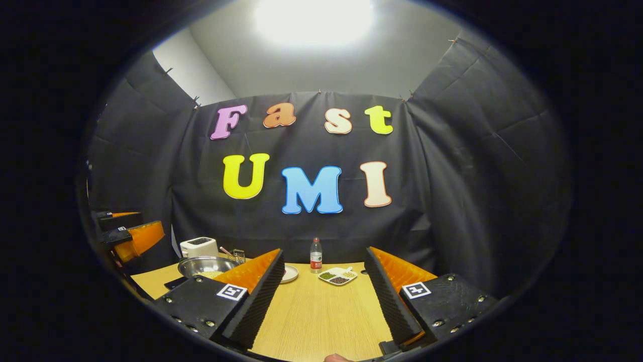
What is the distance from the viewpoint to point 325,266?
0.80 metres

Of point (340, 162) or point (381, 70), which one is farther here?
point (381, 70)

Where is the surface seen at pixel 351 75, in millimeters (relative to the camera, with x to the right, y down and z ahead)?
(431, -1800, 1807)

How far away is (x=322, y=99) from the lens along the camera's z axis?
3.695 feet

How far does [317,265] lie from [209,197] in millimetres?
843

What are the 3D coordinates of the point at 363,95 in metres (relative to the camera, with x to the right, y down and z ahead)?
(0.352, -0.854, 1.138)

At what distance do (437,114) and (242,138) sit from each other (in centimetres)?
134.1

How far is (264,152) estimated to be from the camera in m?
1.00

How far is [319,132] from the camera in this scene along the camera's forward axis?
103.1cm

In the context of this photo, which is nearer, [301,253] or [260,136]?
[301,253]

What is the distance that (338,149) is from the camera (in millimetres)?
998

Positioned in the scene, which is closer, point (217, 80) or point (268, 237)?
point (268, 237)

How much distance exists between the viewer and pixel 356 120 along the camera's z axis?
3.467 ft

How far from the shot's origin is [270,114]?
42.39 inches

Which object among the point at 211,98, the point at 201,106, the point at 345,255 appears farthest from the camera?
the point at 211,98

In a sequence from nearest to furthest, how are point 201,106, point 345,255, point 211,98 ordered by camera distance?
point 345,255, point 201,106, point 211,98

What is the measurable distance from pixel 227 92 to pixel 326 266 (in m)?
3.02

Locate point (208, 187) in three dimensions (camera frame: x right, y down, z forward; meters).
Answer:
(-0.778, 0.019, 0.900)

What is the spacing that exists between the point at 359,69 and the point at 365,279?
260.0 centimetres

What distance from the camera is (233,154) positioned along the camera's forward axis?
978 millimetres

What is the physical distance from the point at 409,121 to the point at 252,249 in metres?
1.47

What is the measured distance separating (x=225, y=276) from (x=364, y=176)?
0.93 m

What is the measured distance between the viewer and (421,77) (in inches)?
61.22
